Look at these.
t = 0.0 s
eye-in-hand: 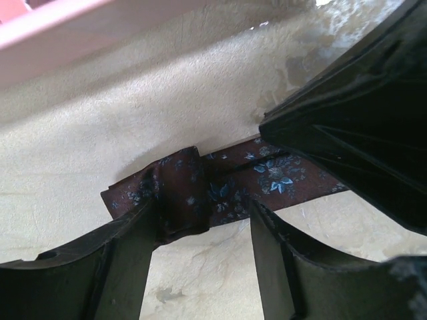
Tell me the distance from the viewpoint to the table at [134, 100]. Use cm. 15.4 cm.
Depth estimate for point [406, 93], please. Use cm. Estimated at 6.2 cm.
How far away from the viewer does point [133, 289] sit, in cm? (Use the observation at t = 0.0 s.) Maybe 10.4 cm.
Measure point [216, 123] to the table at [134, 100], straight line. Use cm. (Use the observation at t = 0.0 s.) That's roughly 5.1 cm.
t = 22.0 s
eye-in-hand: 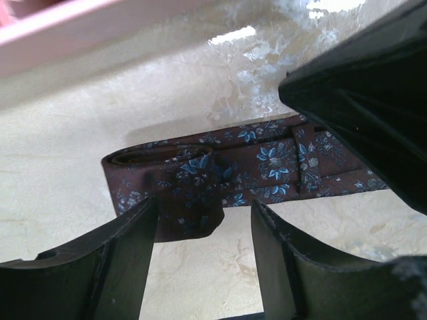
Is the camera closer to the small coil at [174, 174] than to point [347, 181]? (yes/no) Yes
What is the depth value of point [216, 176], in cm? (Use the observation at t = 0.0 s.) About 16.1 cm.
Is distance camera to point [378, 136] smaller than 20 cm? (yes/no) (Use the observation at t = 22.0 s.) Yes
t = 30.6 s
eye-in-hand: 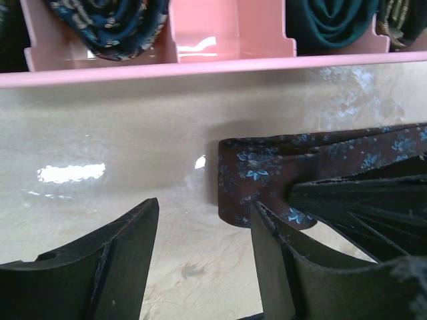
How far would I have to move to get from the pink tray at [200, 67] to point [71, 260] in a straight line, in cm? approx 8.8 cm
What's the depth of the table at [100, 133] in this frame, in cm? It's roughly 18.8 cm from the lens.
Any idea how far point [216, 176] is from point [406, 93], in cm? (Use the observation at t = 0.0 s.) Around 11.2 cm, point to point.
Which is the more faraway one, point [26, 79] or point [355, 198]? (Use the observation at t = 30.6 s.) Point [355, 198] is more distant.
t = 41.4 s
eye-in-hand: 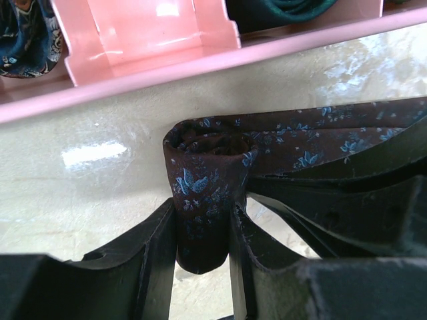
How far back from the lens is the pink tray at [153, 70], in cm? Approximately 8.8 cm.
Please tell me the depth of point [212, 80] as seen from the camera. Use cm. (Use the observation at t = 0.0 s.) Roughly 15.0 cm from the viewpoint.
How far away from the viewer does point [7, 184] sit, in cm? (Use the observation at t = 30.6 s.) Point [7, 184] sits about 17.9 cm away.
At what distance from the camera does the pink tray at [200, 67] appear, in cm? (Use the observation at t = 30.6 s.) Roughly 11.4 cm from the viewpoint.
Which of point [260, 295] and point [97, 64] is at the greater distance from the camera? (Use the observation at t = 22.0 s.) Point [260, 295] is farther.
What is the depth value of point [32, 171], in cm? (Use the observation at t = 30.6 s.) Around 18.2 cm.
